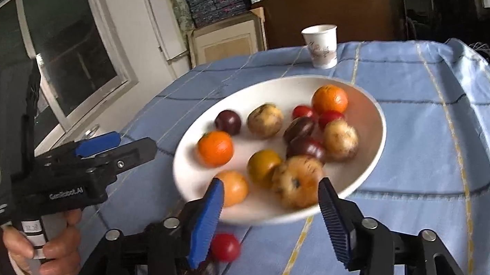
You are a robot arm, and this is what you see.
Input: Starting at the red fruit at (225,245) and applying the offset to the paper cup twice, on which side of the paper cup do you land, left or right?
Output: right
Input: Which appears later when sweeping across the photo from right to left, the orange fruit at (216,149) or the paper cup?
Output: the orange fruit
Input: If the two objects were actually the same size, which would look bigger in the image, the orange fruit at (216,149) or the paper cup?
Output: the orange fruit
